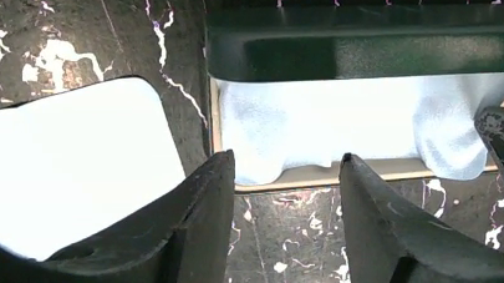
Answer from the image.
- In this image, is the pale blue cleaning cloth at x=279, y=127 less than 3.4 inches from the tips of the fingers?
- yep
